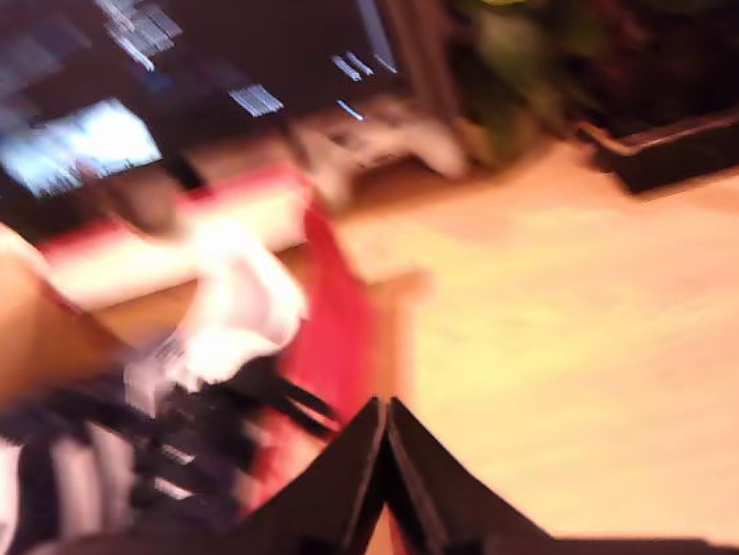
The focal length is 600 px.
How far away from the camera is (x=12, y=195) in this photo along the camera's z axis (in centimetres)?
56.2

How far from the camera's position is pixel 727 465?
243 millimetres

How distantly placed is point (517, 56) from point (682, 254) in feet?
0.53

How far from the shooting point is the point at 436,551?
0.07 metres

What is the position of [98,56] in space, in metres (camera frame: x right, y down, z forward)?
(-0.208, -0.170, 0.469)

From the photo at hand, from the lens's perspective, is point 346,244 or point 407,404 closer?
point 407,404

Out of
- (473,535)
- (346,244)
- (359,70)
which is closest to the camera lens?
(473,535)

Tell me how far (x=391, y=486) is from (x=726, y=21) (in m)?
0.46

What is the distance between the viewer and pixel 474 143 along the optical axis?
535 mm

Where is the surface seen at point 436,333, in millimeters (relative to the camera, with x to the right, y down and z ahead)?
(43, 36, 382)

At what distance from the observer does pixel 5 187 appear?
0.56 m

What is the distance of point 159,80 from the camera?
467 mm

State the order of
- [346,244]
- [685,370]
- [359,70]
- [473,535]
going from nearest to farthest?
[473,535] → [685,370] → [359,70] → [346,244]

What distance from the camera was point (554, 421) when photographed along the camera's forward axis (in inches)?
11.51

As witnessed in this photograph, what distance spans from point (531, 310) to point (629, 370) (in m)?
0.08

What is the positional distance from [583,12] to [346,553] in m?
0.41

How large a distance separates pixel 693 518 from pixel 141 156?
46.1 cm

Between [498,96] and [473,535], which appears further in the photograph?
[498,96]

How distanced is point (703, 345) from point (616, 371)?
4.3 cm

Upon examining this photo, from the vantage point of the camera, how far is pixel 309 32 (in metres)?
0.42

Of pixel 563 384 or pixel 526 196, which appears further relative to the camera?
pixel 526 196

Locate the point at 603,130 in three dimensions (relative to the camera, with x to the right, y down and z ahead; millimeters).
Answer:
(177, -112, 458)

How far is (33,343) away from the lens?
41.7 centimetres
